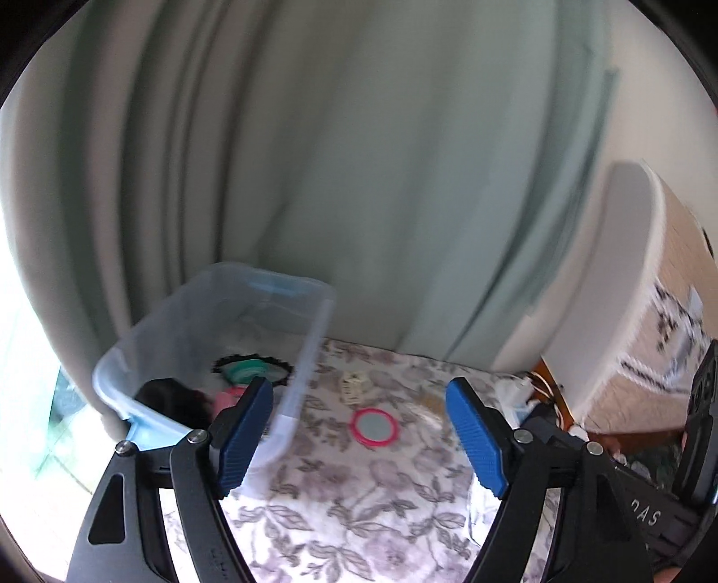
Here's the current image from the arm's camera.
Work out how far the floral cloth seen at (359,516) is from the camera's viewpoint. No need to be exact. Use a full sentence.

The distance from the camera to the floral cloth seen at (359,516) is 260 mm.

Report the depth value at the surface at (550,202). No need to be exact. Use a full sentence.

From where the picture was taken, the surface at (550,202) is about 319 mm away.

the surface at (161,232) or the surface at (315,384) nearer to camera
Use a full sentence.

Of the surface at (161,232) and the surface at (315,384), the camera is closer to the surface at (161,232).

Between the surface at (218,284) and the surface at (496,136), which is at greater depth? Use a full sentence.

Checking the surface at (218,284) against the surface at (496,136), the farther from the camera turns out to be the surface at (218,284).

